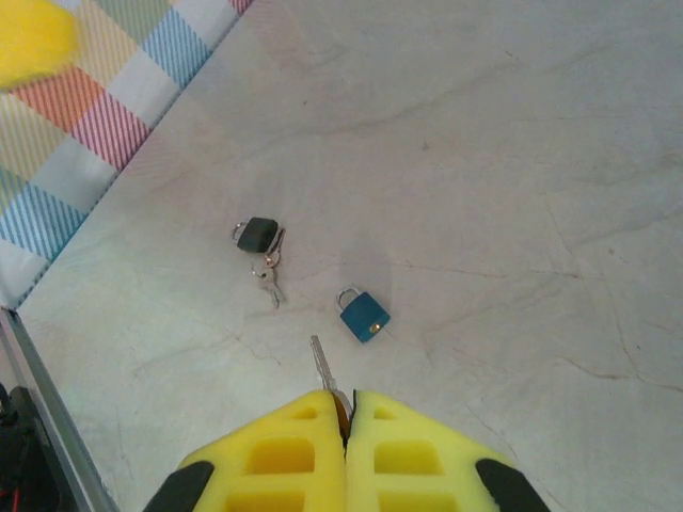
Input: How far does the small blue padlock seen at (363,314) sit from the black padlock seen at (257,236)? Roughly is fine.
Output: Around 14 centimetres.
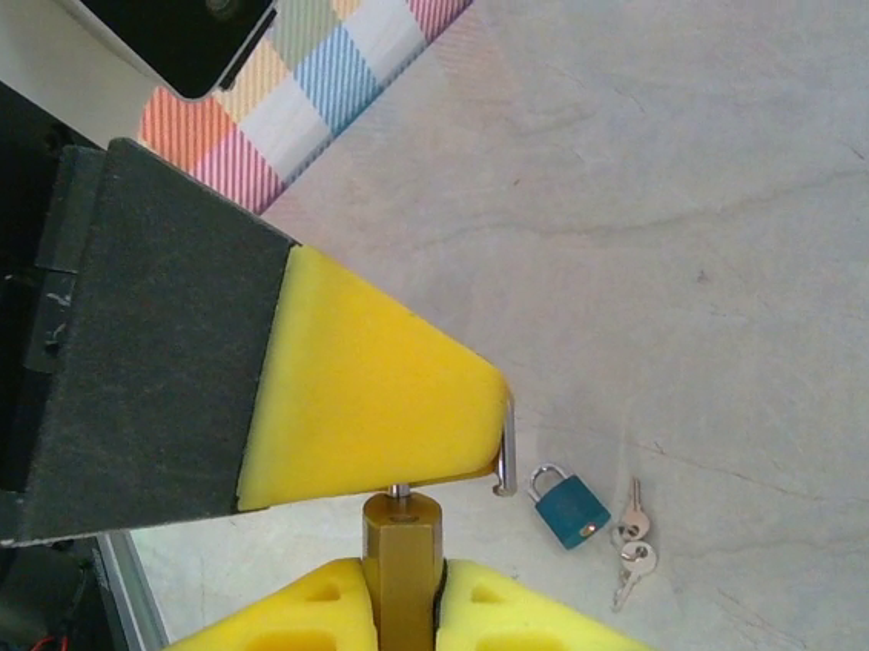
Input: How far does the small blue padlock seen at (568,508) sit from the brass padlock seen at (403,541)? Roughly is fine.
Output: Around 21 centimetres.
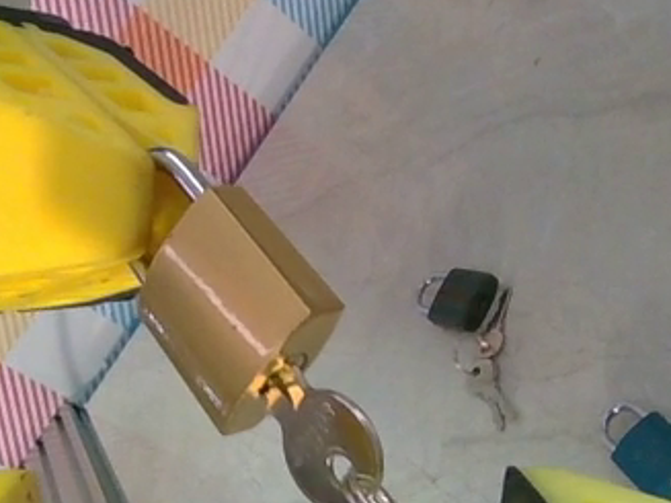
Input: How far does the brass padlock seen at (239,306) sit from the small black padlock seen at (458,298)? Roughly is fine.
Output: Around 32 centimetres.
